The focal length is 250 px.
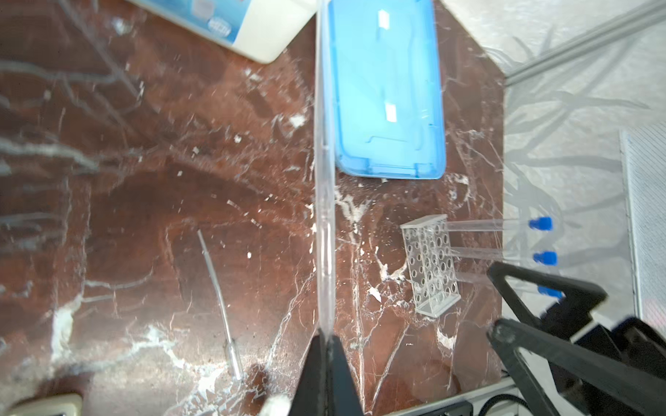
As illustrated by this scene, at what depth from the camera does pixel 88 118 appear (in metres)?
0.192

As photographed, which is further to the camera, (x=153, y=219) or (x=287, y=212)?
(x=287, y=212)

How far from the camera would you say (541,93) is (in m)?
0.665

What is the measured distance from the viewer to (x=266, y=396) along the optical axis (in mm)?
254

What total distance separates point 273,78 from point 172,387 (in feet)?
1.000

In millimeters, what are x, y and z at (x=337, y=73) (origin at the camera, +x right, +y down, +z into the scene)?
(6, -169, 335)

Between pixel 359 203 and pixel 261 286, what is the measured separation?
0.165 m

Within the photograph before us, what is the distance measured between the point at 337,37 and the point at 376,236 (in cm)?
26.4

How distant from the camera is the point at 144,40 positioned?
0.217 meters

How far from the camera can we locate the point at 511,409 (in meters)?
0.556

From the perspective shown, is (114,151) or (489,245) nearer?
(114,151)

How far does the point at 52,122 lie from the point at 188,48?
12.5 cm

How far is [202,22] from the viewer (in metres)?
0.223

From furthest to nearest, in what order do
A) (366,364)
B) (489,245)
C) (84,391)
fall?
(489,245) > (366,364) > (84,391)

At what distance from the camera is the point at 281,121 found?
28.9cm

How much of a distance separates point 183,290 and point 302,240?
127 mm

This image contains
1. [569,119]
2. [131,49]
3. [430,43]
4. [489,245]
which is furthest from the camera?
[569,119]

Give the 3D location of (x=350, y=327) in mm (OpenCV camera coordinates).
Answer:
(23, 146, 323)

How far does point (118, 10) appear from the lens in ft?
0.685

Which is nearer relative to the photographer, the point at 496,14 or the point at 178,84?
the point at 178,84

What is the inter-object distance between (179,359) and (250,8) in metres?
0.287

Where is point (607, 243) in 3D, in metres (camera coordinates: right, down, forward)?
(0.558, 0.067, 0.514)

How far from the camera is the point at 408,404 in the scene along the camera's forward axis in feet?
1.223
